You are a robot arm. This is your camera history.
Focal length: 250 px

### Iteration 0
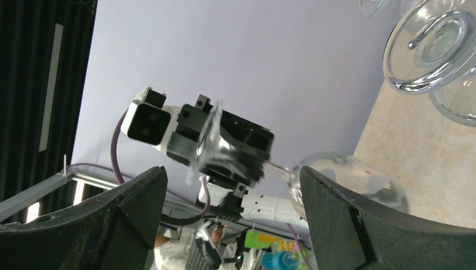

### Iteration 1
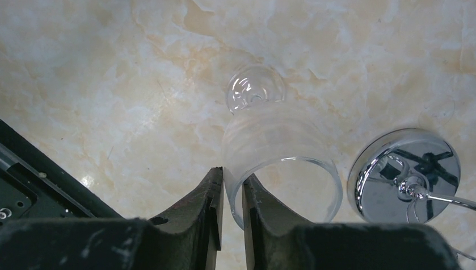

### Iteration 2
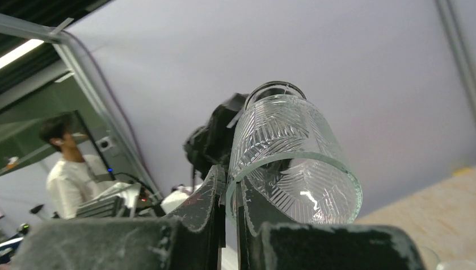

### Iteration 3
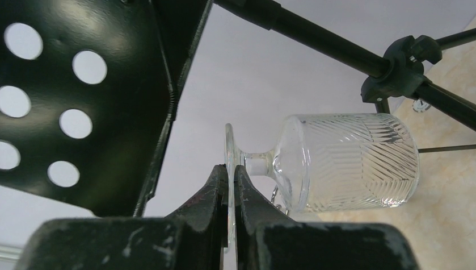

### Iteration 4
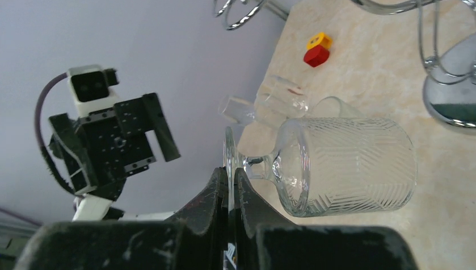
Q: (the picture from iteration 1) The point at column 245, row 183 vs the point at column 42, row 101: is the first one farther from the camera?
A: no
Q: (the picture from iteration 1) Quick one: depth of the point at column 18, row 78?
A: The depth is 10.5 inches.
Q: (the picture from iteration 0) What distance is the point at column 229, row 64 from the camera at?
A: Maybe 31.4 inches.
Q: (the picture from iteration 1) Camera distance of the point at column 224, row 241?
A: I'd say 13.8 inches.
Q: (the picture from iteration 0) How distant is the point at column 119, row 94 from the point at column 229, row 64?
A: About 15.1 inches, straight-line.
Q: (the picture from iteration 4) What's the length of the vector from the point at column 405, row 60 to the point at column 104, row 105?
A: Just about 19.5 inches.
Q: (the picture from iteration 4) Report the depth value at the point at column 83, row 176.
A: Around 11.6 inches.
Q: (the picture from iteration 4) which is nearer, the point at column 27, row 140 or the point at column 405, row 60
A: The point at column 405, row 60, by the look of it.
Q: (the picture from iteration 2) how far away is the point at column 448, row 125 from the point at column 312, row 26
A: I'd say 21.0 inches.
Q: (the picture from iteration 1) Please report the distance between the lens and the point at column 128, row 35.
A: It's about 10.2 inches away.
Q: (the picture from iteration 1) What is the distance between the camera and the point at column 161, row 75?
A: 10.8 inches.
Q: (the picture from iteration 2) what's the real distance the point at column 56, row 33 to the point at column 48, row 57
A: Somewhere around 116.5 inches.
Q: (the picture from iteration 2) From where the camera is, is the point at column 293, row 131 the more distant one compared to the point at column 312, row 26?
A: no
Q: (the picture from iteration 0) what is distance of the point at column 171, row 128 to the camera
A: Maybe 11.2 inches.
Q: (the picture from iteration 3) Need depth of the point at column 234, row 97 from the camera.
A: About 21.0 inches.
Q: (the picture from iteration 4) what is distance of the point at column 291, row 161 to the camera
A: That's 6.0 inches.
